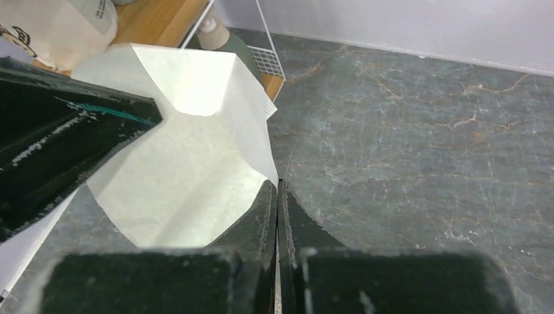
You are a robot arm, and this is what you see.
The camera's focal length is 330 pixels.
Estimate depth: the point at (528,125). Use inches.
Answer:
19.1 in.
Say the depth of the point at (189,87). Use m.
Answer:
0.155 m.
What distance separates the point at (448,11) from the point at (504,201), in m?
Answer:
0.293 m.
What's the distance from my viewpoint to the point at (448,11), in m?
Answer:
0.497 m.
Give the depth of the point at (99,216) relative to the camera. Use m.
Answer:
0.586 m.
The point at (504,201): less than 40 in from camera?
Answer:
Yes.
